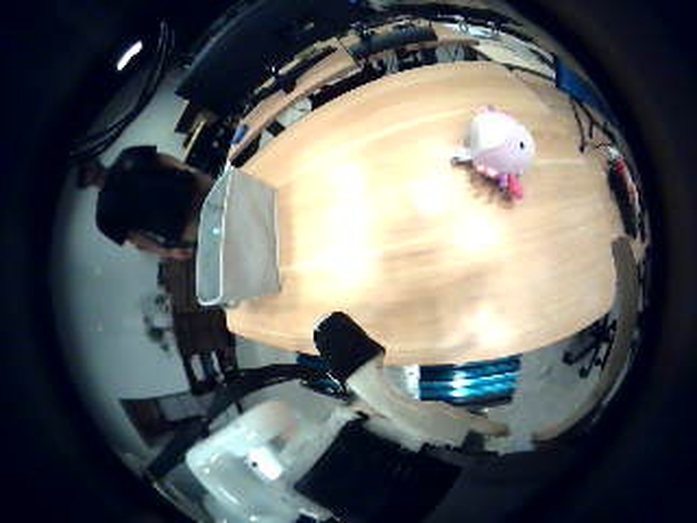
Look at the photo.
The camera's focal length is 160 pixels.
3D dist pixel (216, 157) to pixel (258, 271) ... 2.578 m
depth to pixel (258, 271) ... 0.349 m
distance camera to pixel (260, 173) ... 0.538 m
